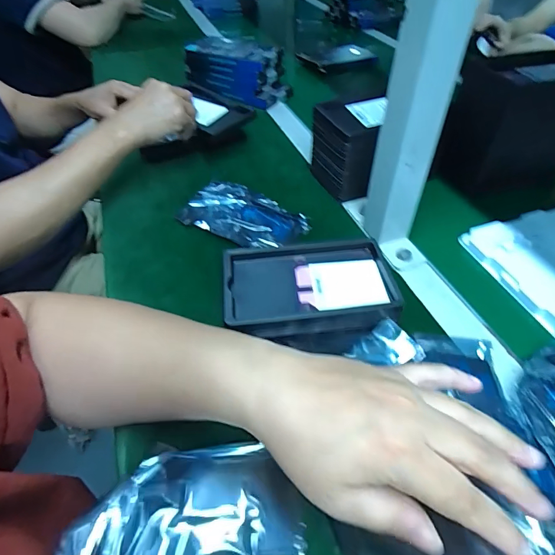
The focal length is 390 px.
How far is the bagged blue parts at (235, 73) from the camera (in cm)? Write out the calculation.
Edge pixels: (184, 53), (287, 87)
True size ≈ 21.1 cm
Apparent size = √((287 − 184)² + (87 − 53)²) = 108 px
Distance = focal length × true size ÷ apparent size = 390 × 21.1 ÷ 108 = 76.2 cm
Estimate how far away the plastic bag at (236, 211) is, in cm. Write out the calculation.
Edge pixels: (194, 194), (302, 237)
True size ≈ 14.1 cm
Apparent size = √((302 − 194)² + (237 − 194)²) = 116 px
Distance = focal length × true size ÷ apparent size = 390 × 14.1 ÷ 116 = 47.4 cm
